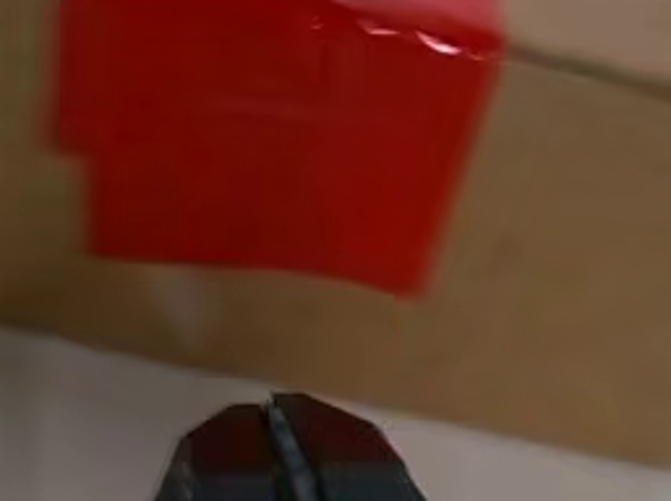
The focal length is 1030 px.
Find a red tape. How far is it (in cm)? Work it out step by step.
Location: (270, 53)
Opposite edges: (57, 24), (493, 96)
Apparent size = √((493 − 57)² + (96 − 24)²) = 442 px
Physical size ≈ 4.7 cm
Depth = focal length × physical size ÷ apparent size = 1030 × 4.7 ÷ 442 = 11.0 cm
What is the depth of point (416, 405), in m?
0.142
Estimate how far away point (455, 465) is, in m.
0.141
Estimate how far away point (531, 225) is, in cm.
11.8
